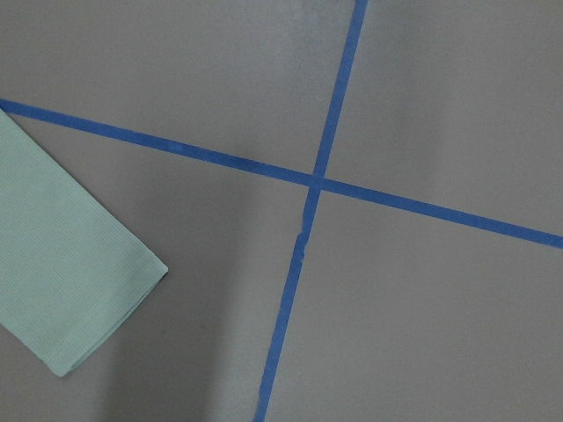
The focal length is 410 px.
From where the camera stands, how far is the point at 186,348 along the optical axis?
33.6 centimetres

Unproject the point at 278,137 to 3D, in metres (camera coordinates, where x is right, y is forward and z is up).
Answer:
(-0.004, 0.339, 0.060)

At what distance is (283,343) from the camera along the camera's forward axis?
33.7 cm

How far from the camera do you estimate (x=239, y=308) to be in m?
0.34

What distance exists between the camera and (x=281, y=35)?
1.117 ft

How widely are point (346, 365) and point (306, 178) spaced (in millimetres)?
159

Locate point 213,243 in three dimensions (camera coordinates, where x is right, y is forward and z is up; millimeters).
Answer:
(-57, 337, -28)

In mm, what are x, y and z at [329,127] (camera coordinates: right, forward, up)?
(39, 340, 68)

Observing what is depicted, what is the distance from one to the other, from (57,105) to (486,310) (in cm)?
39.7

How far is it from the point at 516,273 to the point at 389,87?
19.0cm

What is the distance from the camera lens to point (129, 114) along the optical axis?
0.34 meters

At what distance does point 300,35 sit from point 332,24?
0.095 ft

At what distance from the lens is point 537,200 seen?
342 millimetres

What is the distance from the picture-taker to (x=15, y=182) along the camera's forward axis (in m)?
0.34

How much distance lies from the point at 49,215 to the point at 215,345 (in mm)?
174

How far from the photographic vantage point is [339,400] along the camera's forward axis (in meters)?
0.34

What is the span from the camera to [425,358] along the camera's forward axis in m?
0.34

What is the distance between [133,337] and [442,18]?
371 millimetres
